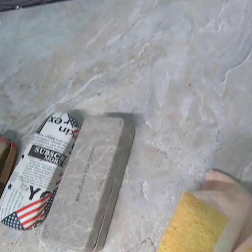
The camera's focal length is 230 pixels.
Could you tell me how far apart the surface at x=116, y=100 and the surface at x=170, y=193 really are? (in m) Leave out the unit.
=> 0.173
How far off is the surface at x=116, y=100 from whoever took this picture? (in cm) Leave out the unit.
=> 38.8
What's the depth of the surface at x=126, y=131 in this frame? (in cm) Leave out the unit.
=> 32.5
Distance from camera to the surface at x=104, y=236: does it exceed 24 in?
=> No
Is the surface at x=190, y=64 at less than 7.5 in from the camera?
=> No
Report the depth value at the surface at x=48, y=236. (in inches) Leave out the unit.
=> 11.3
